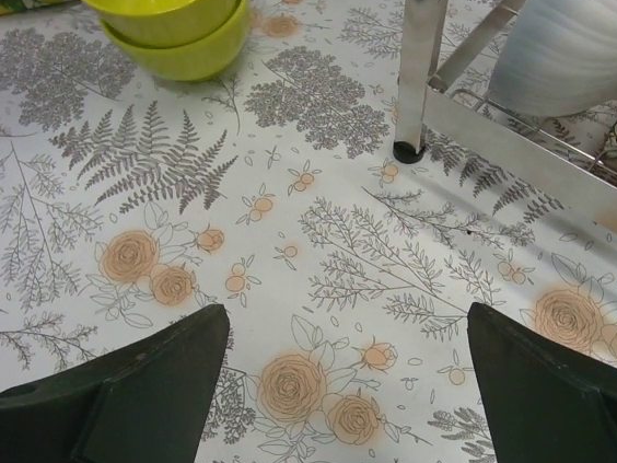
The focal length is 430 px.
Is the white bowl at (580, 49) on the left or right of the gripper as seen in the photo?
Right.
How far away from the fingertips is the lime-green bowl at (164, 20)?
9.8 inches.
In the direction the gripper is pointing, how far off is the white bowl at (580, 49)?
4.8 inches.
